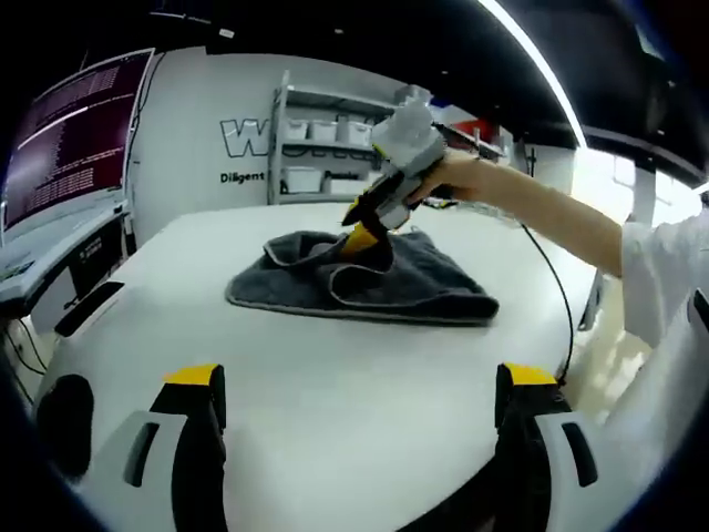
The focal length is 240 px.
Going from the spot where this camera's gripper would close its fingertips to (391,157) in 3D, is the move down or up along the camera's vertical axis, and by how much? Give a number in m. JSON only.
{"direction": "up", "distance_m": 0.168}

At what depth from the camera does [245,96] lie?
6.375 ft

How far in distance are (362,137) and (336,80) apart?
1145 mm

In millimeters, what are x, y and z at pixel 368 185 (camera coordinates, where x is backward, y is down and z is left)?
(-2709, -962, -101)

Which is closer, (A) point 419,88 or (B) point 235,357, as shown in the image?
(B) point 235,357

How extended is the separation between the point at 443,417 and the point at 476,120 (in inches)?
225.10

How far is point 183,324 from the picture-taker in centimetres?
19.5

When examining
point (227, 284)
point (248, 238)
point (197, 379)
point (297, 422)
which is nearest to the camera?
point (197, 379)

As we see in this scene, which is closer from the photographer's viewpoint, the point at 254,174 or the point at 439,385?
the point at 439,385

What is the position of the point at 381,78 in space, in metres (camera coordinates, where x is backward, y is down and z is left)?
(-2.703, -2.828, -0.327)

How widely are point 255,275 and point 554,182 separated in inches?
268.12

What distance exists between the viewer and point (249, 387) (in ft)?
0.47

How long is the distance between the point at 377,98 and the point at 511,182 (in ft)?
11.41

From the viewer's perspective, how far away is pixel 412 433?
11.9cm

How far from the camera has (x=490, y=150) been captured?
369.0cm

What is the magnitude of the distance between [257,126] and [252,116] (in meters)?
0.15

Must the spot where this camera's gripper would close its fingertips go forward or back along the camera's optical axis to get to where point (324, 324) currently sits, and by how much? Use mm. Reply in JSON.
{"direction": "forward", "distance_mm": 107}

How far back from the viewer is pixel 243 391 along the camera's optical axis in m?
0.14

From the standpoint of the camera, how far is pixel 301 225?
26.09 inches

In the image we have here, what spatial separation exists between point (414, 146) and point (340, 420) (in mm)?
255

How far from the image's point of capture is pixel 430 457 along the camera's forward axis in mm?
101

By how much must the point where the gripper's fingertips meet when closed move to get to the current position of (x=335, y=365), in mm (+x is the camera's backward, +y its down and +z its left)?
(-54, 30, 18)

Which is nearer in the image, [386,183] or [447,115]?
[386,183]

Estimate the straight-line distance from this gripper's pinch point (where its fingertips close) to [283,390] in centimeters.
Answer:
7.0

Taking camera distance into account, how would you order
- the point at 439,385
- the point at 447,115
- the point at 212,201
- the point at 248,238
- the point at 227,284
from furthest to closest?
1. the point at 447,115
2. the point at 212,201
3. the point at 248,238
4. the point at 227,284
5. the point at 439,385

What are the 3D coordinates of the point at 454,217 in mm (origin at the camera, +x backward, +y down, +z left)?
(-1054, -232, -457)

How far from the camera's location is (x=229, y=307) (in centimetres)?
23.9
